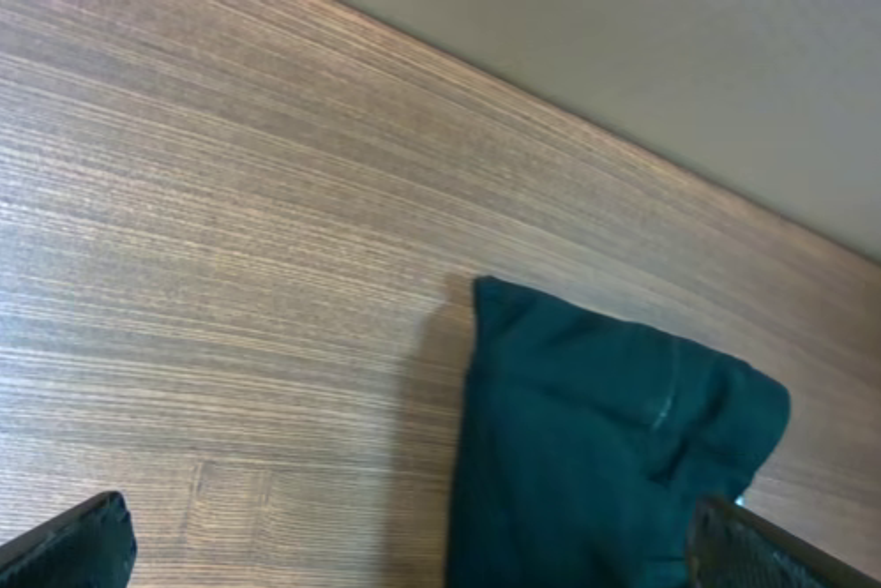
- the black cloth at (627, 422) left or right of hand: right
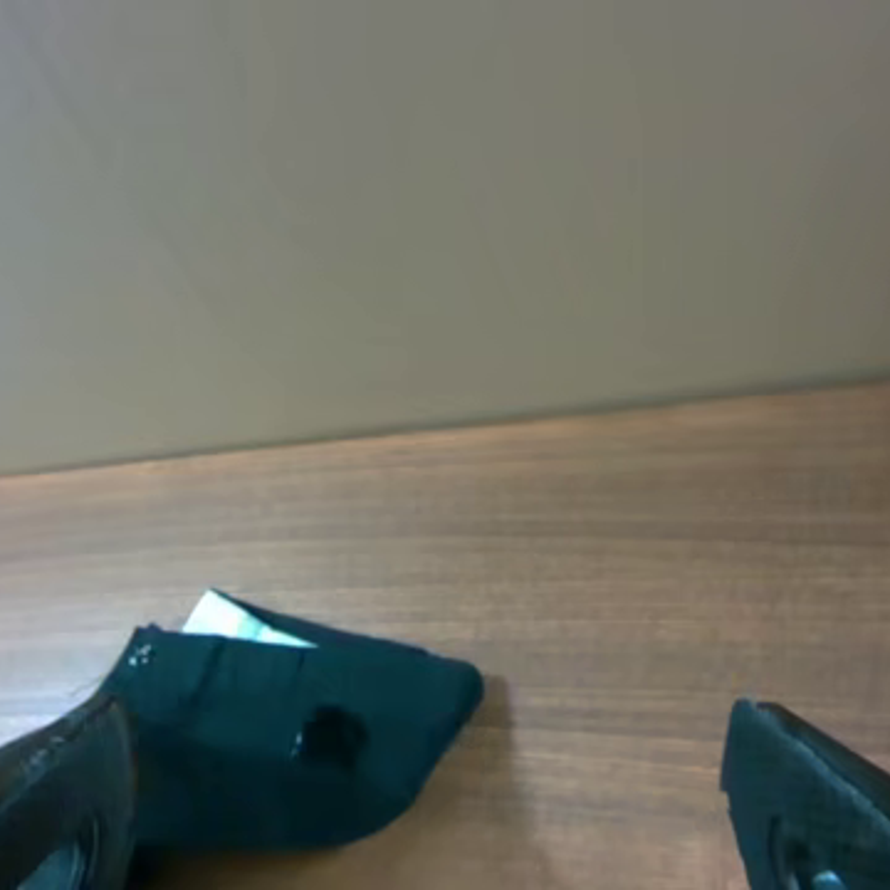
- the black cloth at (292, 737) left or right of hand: left
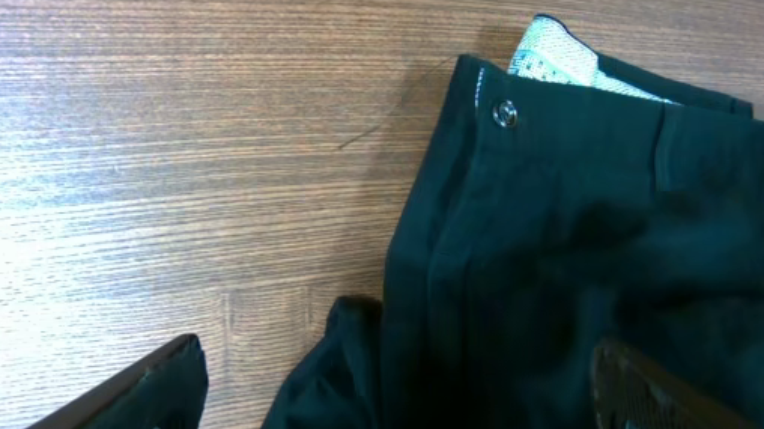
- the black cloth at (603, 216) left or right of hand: right
